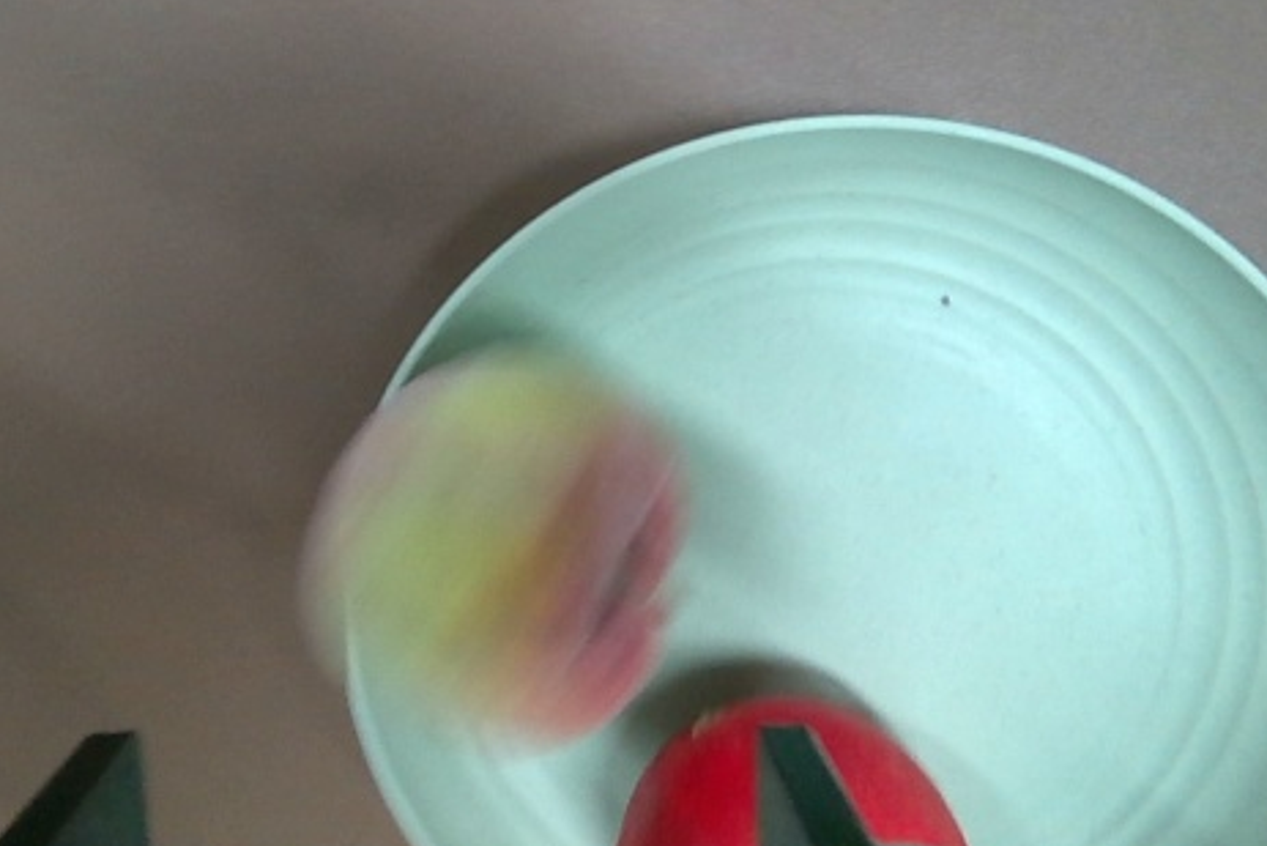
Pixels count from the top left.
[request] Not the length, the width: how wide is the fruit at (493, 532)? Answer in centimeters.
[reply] 7.7 centimeters
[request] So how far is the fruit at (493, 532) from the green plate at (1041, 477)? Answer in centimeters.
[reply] 12.3 centimeters
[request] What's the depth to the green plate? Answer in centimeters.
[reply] 23.4 centimeters
